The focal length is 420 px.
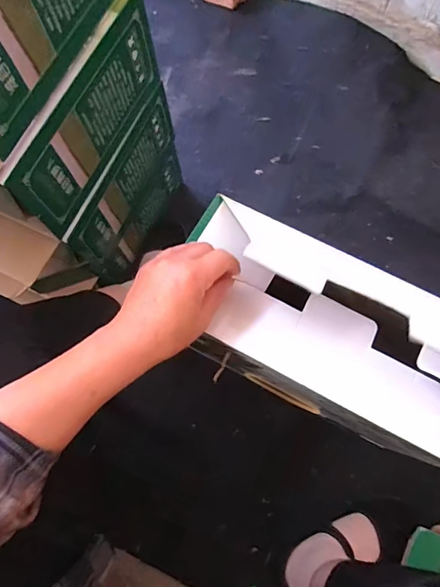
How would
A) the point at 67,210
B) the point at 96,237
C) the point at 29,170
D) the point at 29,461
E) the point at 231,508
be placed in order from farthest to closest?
the point at 231,508, the point at 96,237, the point at 67,210, the point at 29,170, the point at 29,461

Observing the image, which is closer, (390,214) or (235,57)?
(390,214)

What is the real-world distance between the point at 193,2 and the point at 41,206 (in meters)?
0.756

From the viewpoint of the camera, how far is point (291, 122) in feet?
2.825

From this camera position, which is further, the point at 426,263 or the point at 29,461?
the point at 426,263

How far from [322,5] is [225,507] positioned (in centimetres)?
100.0

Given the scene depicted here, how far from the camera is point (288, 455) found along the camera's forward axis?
2.277 feet

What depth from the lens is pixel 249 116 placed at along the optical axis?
2.882 ft

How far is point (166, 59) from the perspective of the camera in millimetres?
887

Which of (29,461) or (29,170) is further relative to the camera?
(29,170)

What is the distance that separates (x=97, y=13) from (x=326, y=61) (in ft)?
1.938

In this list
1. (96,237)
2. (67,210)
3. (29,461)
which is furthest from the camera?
(96,237)

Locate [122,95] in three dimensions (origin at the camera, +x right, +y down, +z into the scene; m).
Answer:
(-0.120, -0.243, 0.521)

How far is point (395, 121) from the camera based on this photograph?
31.89 inches

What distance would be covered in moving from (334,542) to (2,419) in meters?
0.496

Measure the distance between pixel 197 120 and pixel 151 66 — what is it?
0.326 meters

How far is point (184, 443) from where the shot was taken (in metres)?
0.710

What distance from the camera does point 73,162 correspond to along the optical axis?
1.583 feet

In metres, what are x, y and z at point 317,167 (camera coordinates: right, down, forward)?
(0.189, -0.245, 0.819)

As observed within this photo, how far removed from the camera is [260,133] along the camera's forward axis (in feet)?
2.850

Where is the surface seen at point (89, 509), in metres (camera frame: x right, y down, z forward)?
(-0.207, 0.342, 0.657)

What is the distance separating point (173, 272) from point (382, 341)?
22.1 cm

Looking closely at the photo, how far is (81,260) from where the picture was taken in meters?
0.580
